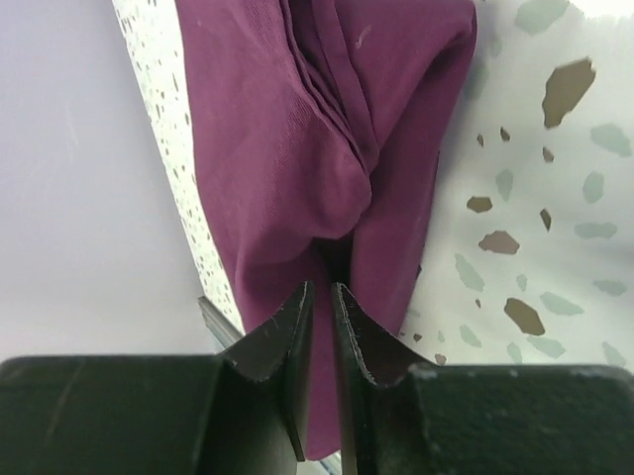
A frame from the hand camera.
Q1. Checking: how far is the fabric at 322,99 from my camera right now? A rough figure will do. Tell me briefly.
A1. Maybe 130 mm.

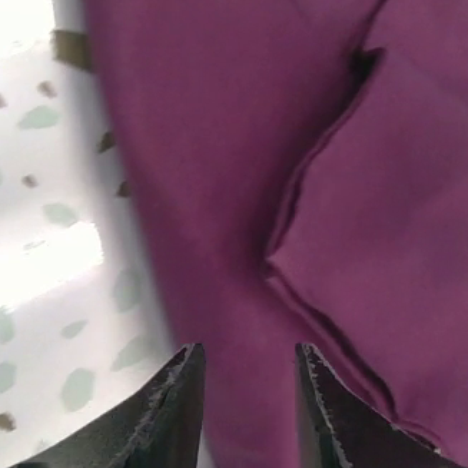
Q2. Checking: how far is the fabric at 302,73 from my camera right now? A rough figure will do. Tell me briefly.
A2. Maybe 267 mm.

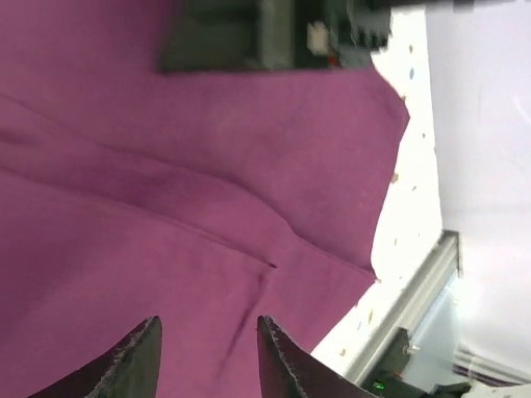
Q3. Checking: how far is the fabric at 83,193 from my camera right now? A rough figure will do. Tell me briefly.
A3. Maybe 190 mm.

